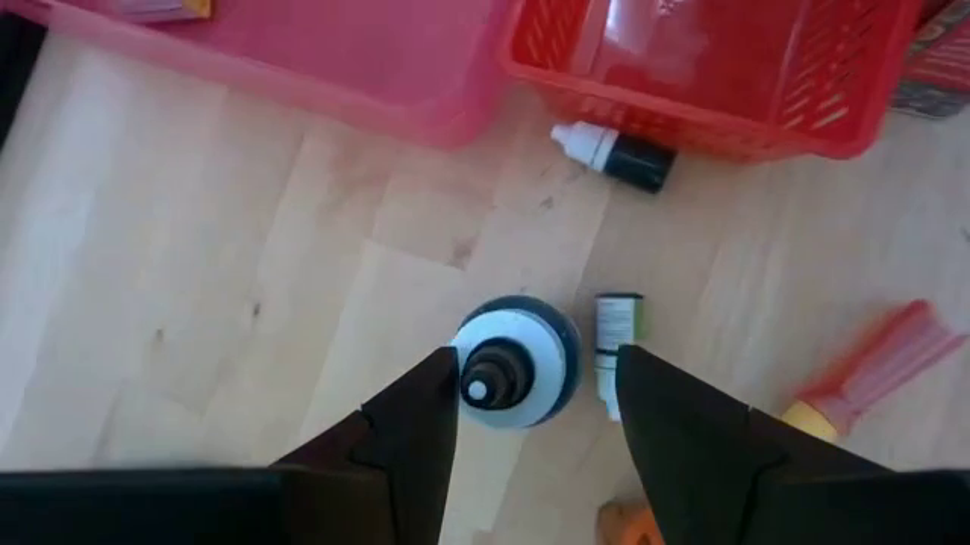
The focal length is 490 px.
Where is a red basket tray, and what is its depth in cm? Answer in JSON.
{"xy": [749, 80], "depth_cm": 19.7}
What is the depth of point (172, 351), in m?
0.23
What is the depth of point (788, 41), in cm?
19.5
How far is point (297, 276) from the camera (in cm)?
22.3
